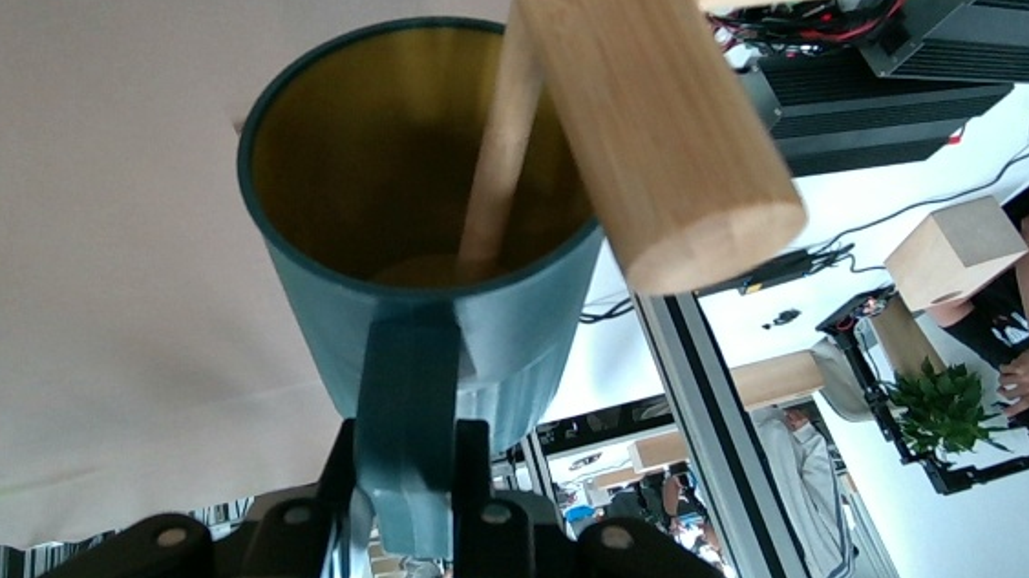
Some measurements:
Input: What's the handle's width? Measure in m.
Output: Approx. 0.017 m.
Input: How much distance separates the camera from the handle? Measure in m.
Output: Approx. 0.124 m.
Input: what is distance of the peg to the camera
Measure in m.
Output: Approx. 0.141 m.
